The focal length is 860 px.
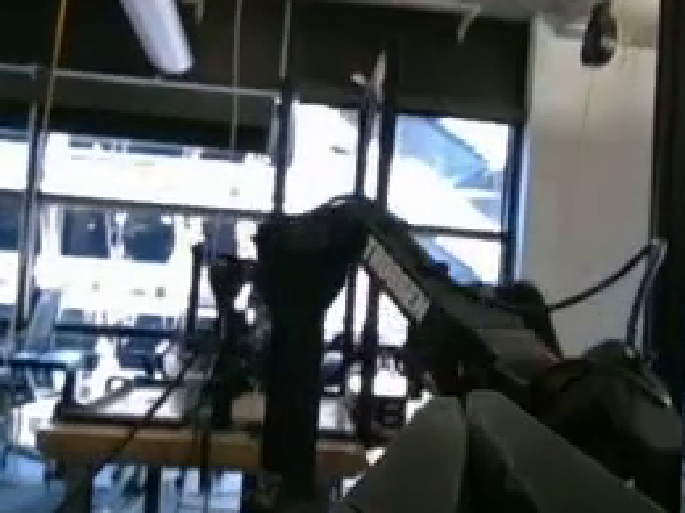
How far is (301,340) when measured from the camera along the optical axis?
2.519 feet

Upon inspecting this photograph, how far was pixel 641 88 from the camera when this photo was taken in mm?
4427

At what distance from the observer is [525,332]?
0.610 meters

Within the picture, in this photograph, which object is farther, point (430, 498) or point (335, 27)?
point (335, 27)

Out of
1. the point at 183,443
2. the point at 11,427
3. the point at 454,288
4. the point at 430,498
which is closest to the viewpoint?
the point at 430,498

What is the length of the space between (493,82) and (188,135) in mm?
1691

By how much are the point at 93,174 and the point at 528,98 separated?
2348 mm

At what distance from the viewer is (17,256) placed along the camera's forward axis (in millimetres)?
4580

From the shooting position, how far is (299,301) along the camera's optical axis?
76.7 cm

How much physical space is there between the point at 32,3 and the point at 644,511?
16.764ft

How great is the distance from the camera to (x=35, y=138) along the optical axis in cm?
462.7

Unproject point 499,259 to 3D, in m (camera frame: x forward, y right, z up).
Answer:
(4.597, 0.854, -0.016)

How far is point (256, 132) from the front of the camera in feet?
15.404

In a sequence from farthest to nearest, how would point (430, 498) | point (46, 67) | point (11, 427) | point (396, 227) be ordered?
1. point (46, 67)
2. point (11, 427)
3. point (396, 227)
4. point (430, 498)

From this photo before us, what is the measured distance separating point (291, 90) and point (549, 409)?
4268mm

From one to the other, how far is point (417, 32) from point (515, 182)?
99.3 centimetres

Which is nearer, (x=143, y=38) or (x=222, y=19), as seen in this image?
(x=143, y=38)

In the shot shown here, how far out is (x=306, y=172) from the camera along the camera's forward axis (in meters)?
4.674

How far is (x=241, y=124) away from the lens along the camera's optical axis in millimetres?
4691

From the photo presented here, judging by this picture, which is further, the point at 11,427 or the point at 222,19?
the point at 222,19

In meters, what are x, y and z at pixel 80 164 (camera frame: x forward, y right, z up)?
(4.657, -1.392, 0.489)

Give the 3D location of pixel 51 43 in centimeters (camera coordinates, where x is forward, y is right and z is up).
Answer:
(467.6, -154.5, 113.5)

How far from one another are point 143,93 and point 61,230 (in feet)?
2.796
